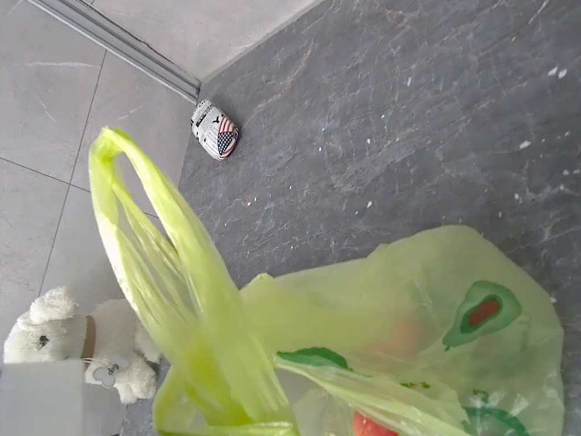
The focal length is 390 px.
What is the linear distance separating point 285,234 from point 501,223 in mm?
249

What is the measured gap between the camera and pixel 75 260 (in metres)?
0.718

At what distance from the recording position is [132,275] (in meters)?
0.165

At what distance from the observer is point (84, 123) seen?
0.754 meters

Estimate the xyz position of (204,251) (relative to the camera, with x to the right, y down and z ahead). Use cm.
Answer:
(-3.7, 1.4, 16.3)

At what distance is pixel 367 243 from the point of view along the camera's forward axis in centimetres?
38.9

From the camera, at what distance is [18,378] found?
0.313ft

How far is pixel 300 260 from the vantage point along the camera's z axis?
0.452 meters

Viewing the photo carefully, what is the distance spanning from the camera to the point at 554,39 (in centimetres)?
32.4

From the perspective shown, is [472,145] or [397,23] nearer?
[472,145]

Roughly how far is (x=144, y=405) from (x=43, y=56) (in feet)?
2.009

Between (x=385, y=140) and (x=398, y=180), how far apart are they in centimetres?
5.0

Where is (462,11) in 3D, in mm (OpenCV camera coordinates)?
(161, -178, 398)

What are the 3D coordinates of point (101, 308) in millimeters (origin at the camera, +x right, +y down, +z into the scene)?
(-315, 142, 614)

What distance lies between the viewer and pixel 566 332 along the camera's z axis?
25.2cm

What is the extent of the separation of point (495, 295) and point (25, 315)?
60.7cm

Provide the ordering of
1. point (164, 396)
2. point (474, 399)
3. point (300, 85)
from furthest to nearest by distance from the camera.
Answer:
point (300, 85) > point (474, 399) > point (164, 396)

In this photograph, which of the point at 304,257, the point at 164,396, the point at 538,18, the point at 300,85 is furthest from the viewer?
the point at 300,85

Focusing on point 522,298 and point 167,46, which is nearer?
point 522,298

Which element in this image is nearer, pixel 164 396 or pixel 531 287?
pixel 164 396

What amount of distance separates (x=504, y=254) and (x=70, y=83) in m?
0.776

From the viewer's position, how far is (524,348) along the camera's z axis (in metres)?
0.261

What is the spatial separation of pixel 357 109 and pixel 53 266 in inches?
23.55
